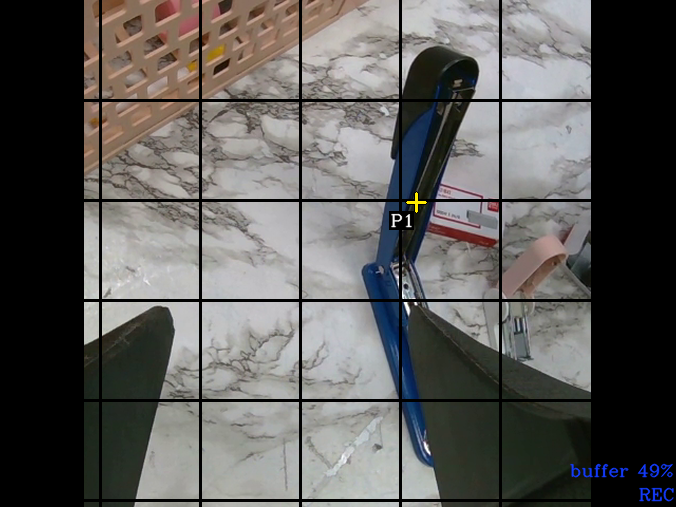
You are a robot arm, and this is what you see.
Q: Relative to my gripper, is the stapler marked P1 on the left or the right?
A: Going by the photo, right.
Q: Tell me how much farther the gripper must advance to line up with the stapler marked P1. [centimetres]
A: 11.5 centimeters along the approach axis.
